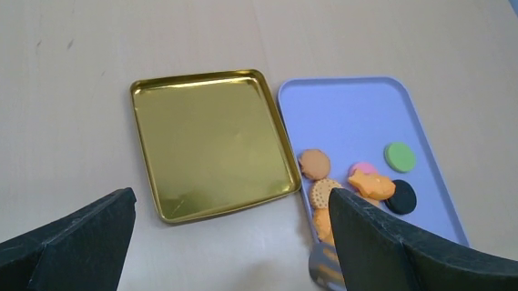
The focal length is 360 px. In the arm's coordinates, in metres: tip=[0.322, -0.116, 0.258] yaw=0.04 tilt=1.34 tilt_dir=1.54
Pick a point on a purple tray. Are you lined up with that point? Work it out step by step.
Purple tray: at (325, 116)
Going straight down, the gripper lands at: (173, 271)
Error right in the picture ≈ 0.189 m
Error up in the picture ≈ 0.208 m
Picture right, in the arm's axes = (cos(yaw), sin(yaw)) = (cos(0.04), sin(0.04)) = (0.999, 0.040)
Picture up, in the arm's axes = (-sin(yaw), cos(yaw)) = (-0.040, 0.999)
Move = error right × picture right + error up × picture up = 0.189 × (0.999, 0.040) + 0.208 × (-0.040, 0.999) = (0.180, 0.215) m
New position = tip + move = (0.322, -0.116) + (0.180, 0.215) = (0.502, 0.099) m
Distance to move = √(0.180² + 0.215²) = 0.280 m
Lined up (within 0.02 m)? 0.280 ≥ 0.02, so no
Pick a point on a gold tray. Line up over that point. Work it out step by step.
Gold tray: at (219, 157)
Going straight down, the gripper lands at: (173, 271)
Error right in the picture ≈ 0.043 m
Error up in the picture ≈ 0.129 m
Picture right, in the arm's axes = (cos(yaw), sin(yaw)) = (cos(0.04), sin(0.04)) = (0.999, 0.040)
Picture up, in the arm's axes = (-sin(yaw), cos(yaw)) = (-0.040, 0.999)
Move = error right × picture right + error up × picture up = 0.043 × (0.999, 0.040) + 0.129 × (-0.040, 0.999) = (0.038, 0.131) m
New position = tip + move = (0.322, -0.116) + (0.038, 0.131) = (0.360, 0.015) m
Distance to move = √(0.038² + 0.131²) = 0.136 m
Lined up before moving (within 0.02 m)? 0.136 ≥ 0.02, so no
